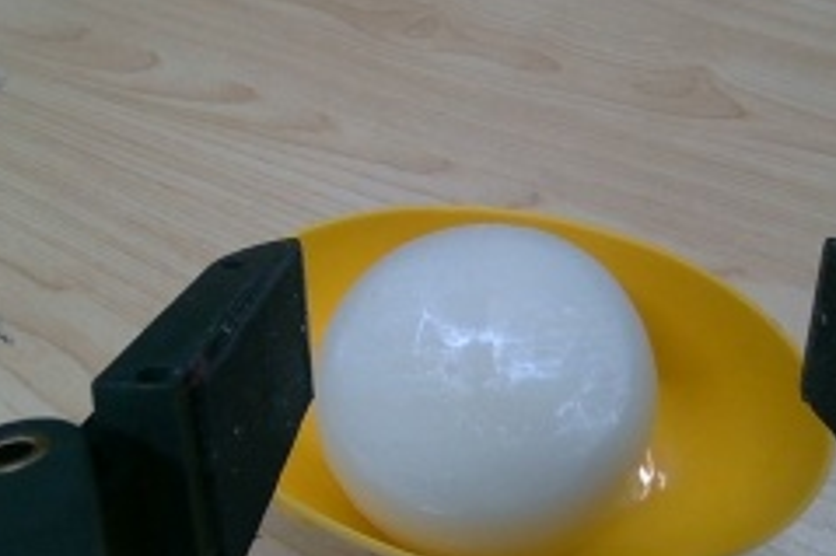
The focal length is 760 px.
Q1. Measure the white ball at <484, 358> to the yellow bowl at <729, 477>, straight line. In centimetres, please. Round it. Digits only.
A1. 5

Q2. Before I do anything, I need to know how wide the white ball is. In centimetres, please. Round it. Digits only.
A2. 6

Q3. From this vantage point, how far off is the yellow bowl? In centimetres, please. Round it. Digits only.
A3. 15

